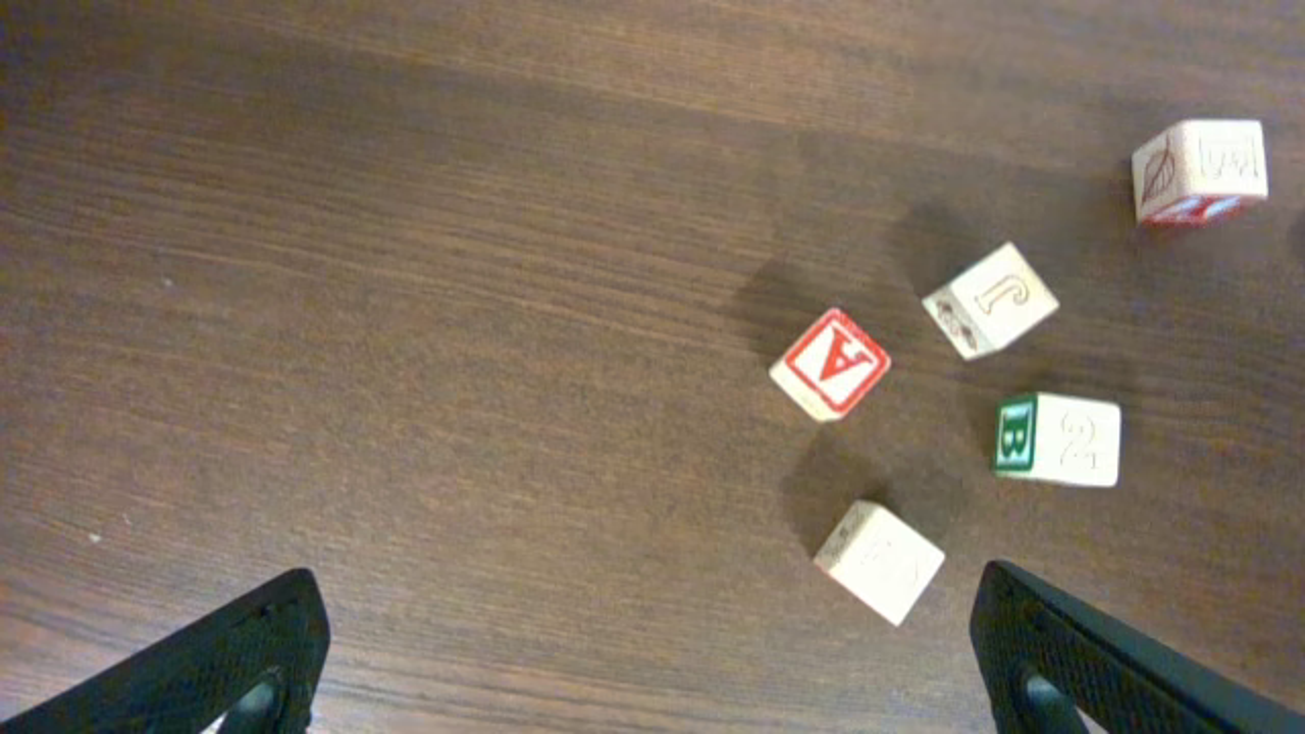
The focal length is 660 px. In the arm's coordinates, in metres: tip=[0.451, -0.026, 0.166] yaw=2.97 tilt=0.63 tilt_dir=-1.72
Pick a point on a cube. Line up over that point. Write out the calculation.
Cube: at (1197, 166)
Where the gripper would land: (656, 528)
Offset right in the image ≈ 0.209 m
Offset up in the image ≈ 0.142 m
Image right, in the arm's axes = (cos(yaw), sin(yaw)) = (cos(2.97), sin(2.97)) = (-0.985, 0.171)
Image up, in the arm's axes = (-sin(yaw), cos(yaw)) = (-0.171, -0.985)
Move = offset right × image right + offset up × image up = 0.209 × (-0.985, 0.171) + 0.142 × (-0.171, -0.985) = (-0.230, -0.104) m
Goal = tip + move = (0.451, -0.026) + (-0.230, -0.104) = (0.221, -0.130) m
Length of the move = √((-0.230)² + (-0.104)²) = 0.252 m
Lined up before moving (within 0.02 m)? 0.252 ≥ 0.02, so no
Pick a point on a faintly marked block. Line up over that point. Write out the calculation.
Faintly marked block: at (877, 557)
Where the gripper would land: (656, 528)
Offset right in the image ≈ 0.078 m
Offset up in the image ≈ -0.007 m
Image right, in the arm's axes = (cos(yaw), sin(yaw)) = (cos(2.97), sin(2.97)) = (-0.985, 0.171)
Image up, in the arm's axes = (-sin(yaw), cos(yaw)) = (-0.171, -0.985)
Move = offset right × image right + offset up × image up = 0.078 × (-0.985, 0.171) + (-0.007) × (-0.171, -0.985) = (-0.076, 0.020) m
Goal = tip + move = (0.451, -0.026) + (-0.076, 0.020) = (0.375, -0.006) m
Length of the move = √((-0.076)² + 0.020²) = 0.079 m
Lined up before moving (within 0.02 m)? 0.079 ≥ 0.02, so no
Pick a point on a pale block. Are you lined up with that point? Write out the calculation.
Pale block: at (837, 363)
Where the gripper would land: (656, 528)
Offset right in the image ≈ 0.066 m
Offset up in the image ≈ 0.062 m
Image right, in the arm's axes = (cos(yaw), sin(yaw)) = (cos(2.97), sin(2.97)) = (-0.985, 0.171)
Image up, in the arm's axes = (-sin(yaw), cos(yaw)) = (-0.171, -0.985)
Move = offset right × image right + offset up × image up = 0.066 × (-0.985, 0.171) + 0.062 × (-0.171, -0.985) = (-0.076, -0.050) m
Goal = tip + move = (0.451, -0.026) + (-0.076, -0.050) = (0.375, -0.076) m
Length of the move = √((-0.076)² + (-0.050)²) = 0.091 m
Lined up (within 0.02 m)? 0.091 ≥ 0.02, so no
